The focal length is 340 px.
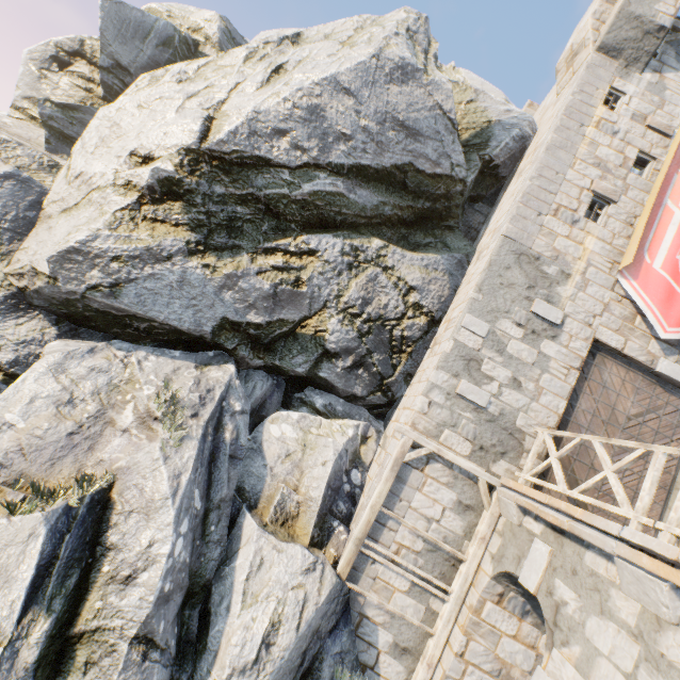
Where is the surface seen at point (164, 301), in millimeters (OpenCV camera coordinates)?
(-3818, -844, 7426)

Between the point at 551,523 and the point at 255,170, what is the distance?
9.43 metres

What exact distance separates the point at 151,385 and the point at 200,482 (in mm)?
2208

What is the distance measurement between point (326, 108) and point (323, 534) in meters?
10.1

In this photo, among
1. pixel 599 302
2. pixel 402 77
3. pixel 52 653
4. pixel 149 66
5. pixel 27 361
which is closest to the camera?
pixel 52 653

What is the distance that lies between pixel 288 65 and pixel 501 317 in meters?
9.02

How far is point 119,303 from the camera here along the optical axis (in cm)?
714

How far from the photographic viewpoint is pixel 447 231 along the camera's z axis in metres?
11.0

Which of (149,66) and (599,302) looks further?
(149,66)

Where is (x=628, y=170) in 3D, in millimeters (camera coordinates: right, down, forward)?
(7594, -4475, 8986)

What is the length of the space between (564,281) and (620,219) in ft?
7.91

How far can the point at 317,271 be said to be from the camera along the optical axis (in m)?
8.68

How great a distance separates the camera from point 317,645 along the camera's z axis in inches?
243

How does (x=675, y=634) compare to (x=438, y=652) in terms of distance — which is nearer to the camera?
(x=675, y=634)

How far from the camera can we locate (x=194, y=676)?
5.28 m

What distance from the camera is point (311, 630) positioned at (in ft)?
19.5

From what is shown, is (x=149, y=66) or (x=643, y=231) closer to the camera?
(x=643, y=231)

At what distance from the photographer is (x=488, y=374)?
25.7 feet

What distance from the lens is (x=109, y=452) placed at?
604 centimetres

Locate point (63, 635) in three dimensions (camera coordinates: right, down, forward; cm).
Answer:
(-369, 395, 455)

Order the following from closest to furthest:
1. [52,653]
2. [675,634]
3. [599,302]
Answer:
[675,634]
[52,653]
[599,302]

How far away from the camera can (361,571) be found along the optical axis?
6.96m

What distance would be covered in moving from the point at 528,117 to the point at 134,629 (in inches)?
629
